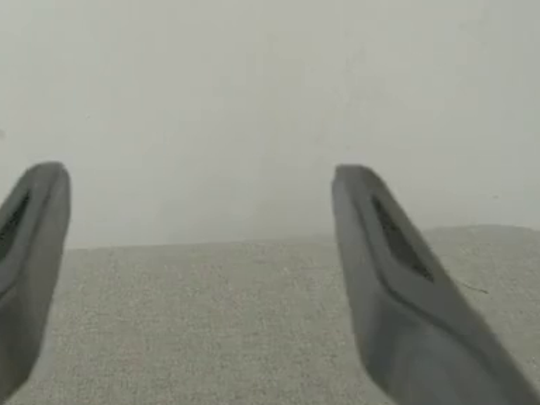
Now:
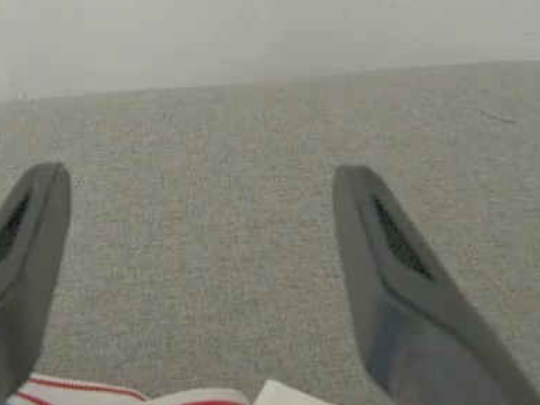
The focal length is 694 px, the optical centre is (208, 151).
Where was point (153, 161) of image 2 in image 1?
[138, 323]
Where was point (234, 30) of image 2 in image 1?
[219, 188]
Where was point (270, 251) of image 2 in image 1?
out of view
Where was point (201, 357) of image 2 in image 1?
out of view
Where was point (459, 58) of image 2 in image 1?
[434, 219]
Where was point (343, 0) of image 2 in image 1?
[323, 163]
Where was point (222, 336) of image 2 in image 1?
out of view
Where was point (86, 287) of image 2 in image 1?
out of view
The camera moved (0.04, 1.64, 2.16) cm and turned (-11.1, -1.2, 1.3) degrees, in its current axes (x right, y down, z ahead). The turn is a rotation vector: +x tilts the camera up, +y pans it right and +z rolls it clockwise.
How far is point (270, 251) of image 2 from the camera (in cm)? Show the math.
In image 1: out of view, so can't triangulate
Depth: about 32.6 cm
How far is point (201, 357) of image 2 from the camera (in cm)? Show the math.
In image 1: out of view, so can't triangulate
Depth: about 27.1 cm
